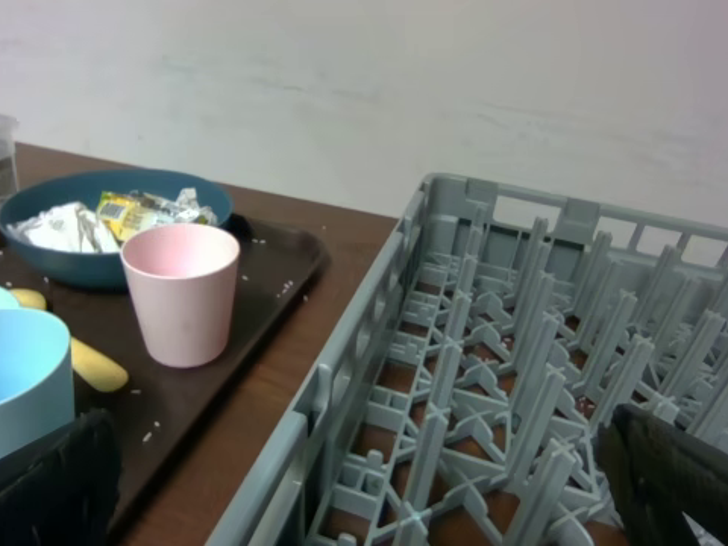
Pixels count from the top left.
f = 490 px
gripper to the brown serving tray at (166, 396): go left or go right?
Answer:
Left
How much approach distance remains between the fingertips and the brown serving tray in cm?
Answer:
18.9 cm
